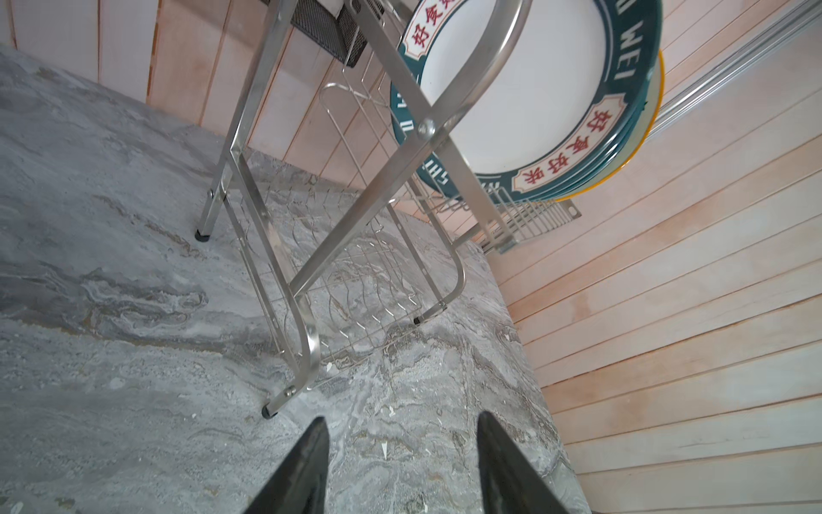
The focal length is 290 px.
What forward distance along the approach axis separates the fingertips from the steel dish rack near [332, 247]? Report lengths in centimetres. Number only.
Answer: 12.9
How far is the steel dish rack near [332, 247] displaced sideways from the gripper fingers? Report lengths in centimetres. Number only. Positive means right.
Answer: -5.2
